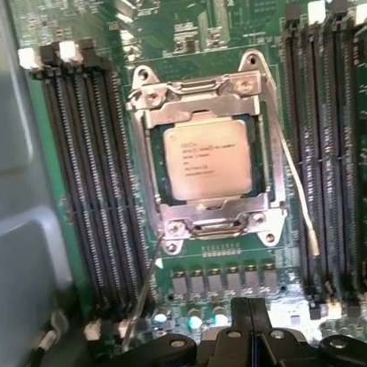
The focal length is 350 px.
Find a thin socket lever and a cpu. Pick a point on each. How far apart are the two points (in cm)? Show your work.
Thin socket lever: pixel (299, 190), depth ≈ 18.7 cm
Cpu: pixel (206, 156), depth ≈ 17.9 cm
Offset across the image ≈ 5.2 cm
Depth offset = 18.7 − 17.9 = 0.8 cm
Total distance = √(offset across the image² + depth offset²) = √(5.2² + 0.8²) = 5.3 cm
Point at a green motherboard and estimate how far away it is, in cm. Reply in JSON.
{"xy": [204, 19], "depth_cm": 17.1}
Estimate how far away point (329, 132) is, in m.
0.177
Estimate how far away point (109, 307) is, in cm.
20.7
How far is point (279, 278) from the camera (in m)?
0.201
